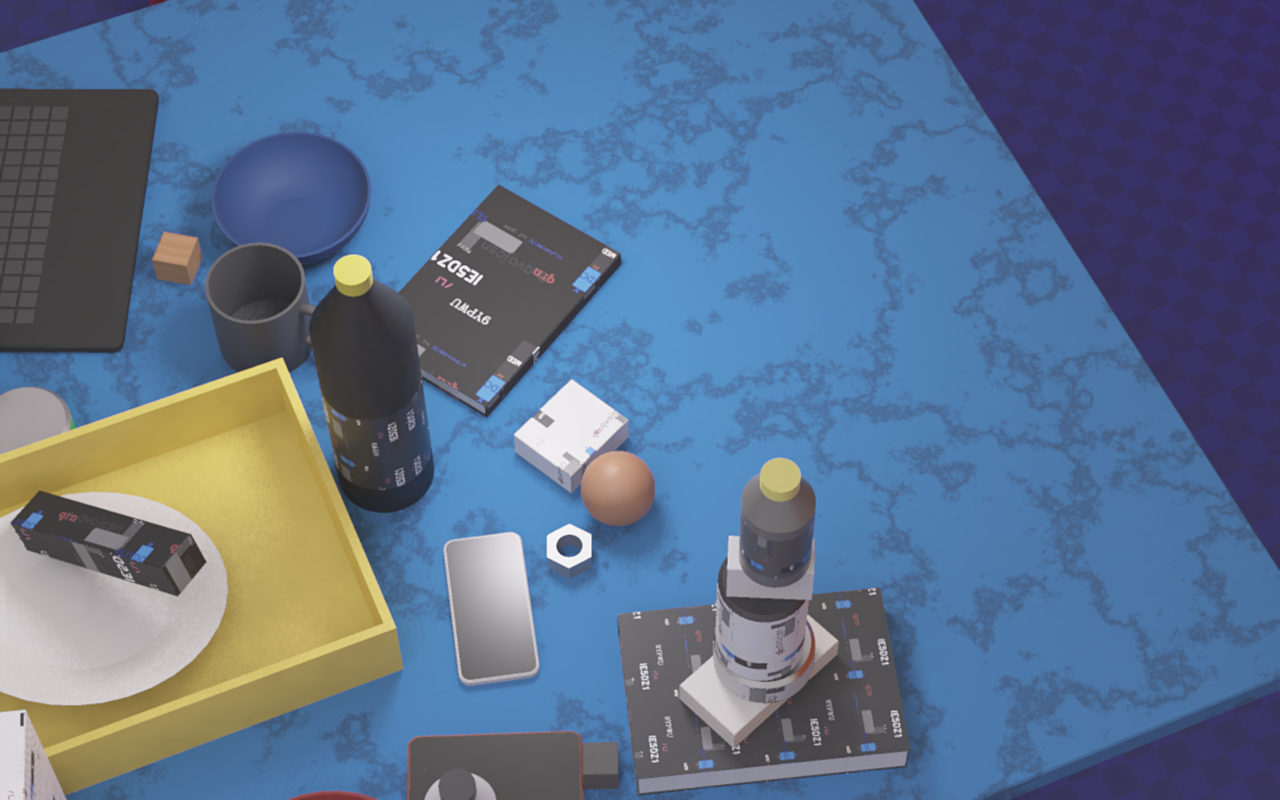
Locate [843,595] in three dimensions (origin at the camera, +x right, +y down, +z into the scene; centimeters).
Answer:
(17.7, 17.0, 226.4)

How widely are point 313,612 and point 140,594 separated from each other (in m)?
0.151

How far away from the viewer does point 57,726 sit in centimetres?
223.3

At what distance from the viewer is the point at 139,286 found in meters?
2.491

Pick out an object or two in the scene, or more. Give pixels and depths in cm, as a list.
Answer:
- block [600, 765]: 218.0 cm
- book [501, 296]: 245.9 cm

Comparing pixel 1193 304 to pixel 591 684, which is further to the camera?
pixel 1193 304

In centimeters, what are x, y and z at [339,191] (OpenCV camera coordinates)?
(-29.2, -20.3, 253.7)

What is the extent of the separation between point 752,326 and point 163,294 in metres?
0.562

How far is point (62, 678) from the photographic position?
7.232 ft

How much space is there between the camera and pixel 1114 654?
2.267m

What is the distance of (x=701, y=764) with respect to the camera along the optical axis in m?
2.176

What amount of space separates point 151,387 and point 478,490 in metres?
0.329

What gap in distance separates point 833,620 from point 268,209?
70.8 cm

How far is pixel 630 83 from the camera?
262.5 centimetres

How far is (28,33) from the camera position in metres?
3.688

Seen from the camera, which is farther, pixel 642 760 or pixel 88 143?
pixel 88 143

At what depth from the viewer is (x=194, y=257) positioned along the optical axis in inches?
97.77

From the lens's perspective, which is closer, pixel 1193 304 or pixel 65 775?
pixel 65 775
